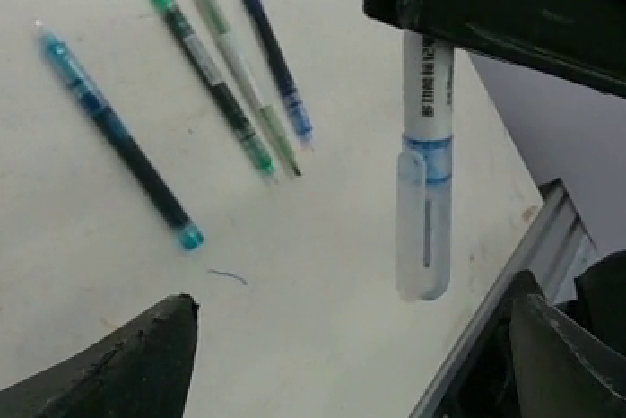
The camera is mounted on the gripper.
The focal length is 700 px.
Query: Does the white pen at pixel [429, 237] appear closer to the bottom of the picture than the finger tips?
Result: No.
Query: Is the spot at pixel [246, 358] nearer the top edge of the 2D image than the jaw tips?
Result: No.
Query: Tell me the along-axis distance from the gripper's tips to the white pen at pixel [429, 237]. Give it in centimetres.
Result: 2.2 centimeters.
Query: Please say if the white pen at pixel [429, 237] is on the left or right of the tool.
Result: Right.
